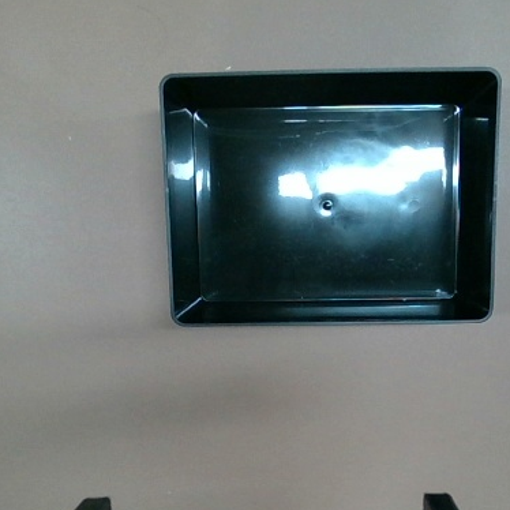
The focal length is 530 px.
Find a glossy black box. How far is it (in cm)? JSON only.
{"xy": [332, 194], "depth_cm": 60.2}
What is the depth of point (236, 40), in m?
0.577
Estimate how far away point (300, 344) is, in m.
0.633
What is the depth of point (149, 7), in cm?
57.3
